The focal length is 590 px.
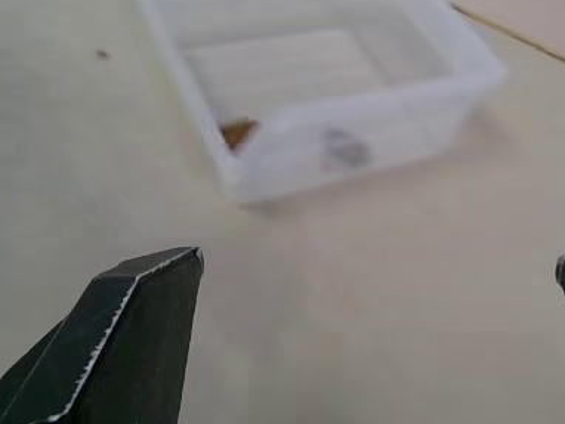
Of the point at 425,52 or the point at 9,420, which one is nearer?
the point at 9,420

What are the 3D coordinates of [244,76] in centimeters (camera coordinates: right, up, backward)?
(-1.6, 5.9, -25.6)

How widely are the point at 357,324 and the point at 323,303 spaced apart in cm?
1.3

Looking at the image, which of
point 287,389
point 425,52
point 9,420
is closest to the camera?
point 9,420

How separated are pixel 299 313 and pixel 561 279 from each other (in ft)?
0.346

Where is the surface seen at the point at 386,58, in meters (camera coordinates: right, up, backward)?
(0.051, 0.075, -0.280)

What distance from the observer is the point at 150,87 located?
244 mm

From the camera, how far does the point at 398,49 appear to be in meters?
0.286

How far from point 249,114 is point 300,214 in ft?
0.170

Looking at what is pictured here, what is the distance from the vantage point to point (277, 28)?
0.280 metres

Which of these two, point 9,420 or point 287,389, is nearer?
point 9,420

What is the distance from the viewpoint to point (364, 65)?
275 millimetres

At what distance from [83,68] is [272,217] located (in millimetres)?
103

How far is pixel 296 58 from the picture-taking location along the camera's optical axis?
0.886 ft

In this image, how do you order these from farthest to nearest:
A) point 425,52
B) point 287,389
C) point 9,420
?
point 425,52
point 287,389
point 9,420

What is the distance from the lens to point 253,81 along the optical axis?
10.02 inches

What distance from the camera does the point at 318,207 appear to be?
0.726 feet

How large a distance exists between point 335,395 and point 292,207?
7.3cm

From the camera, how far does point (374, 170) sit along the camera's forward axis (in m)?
0.237

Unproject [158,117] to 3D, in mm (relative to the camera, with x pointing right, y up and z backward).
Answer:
(-48, 37, -235)

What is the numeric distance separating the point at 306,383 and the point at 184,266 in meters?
0.095

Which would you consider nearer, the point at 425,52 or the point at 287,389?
the point at 287,389

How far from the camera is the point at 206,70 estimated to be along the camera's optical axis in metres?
0.255
